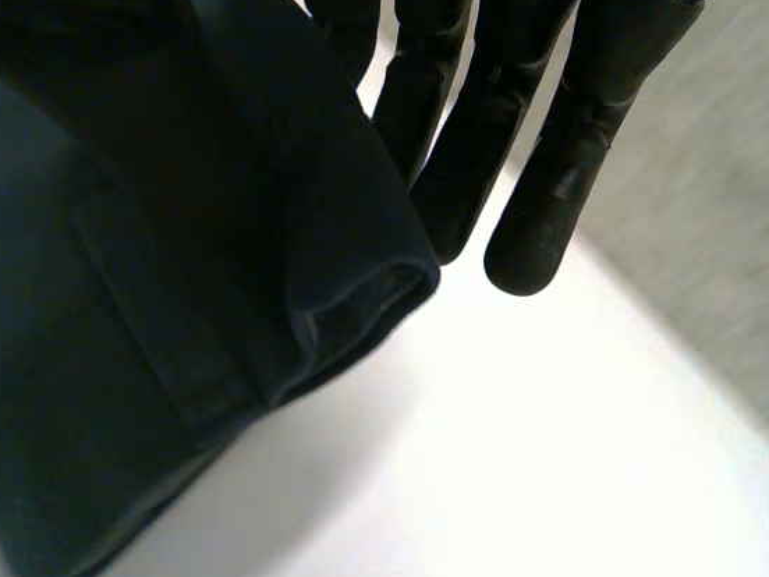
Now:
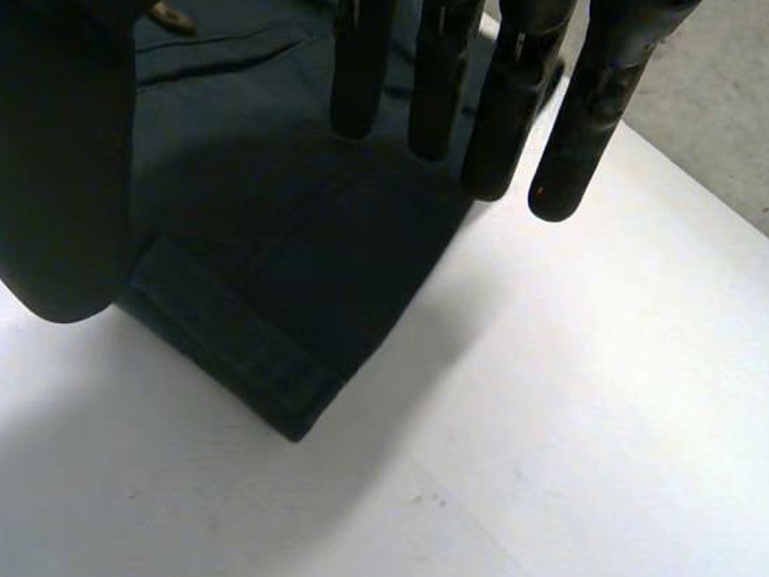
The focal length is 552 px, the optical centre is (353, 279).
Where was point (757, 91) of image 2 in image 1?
[670, 208]
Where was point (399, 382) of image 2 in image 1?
[290, 442]
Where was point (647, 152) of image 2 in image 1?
[575, 249]
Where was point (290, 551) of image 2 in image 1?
[179, 559]
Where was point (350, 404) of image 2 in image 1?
[246, 456]
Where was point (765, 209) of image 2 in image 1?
[673, 310]
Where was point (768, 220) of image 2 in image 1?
[675, 320]
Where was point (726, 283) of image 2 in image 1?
[616, 376]
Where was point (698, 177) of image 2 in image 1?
[620, 275]
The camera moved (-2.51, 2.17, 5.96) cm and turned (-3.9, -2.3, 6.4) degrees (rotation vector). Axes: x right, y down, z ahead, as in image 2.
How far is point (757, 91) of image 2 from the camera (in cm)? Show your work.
In image 1: (670, 208)
Lens distortion: small
Without the rotation = (670, 208) rotated by (3.9, 2.3, -6.4) degrees = (692, 130)
Parallax in x = 692 - 757 = -65 px
Pixels from centre = 692 - 353 = 339 px
Depth = (focal length · move right - pixels from centre · move ahead) / parallax = (552 · (-2.51) - 339 · 5.96) / (-65) = (-1385.52 - 2020.44) / (-65) = -3405.96 / (-65) = 52.4 cm
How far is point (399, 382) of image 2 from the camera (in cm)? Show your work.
In image 1: (290, 442)
Lens distortion: small
Without the rotation = (290, 442) rotated by (3.9, 2.3, -6.4) degrees = (329, 406)
Parallax in x = 329 - 399 = -70 px
Pixels from centre = 329 - 353 = -24 px
Depth = (focal length · move right - pixels from centre · move ahead) / parallax = (552 · (-2.51) - (-24) · 5.96) / (-70) = (-1385.52 - (-143.04)) / (-70) = -1242.48 / (-70) = 17.7 cm
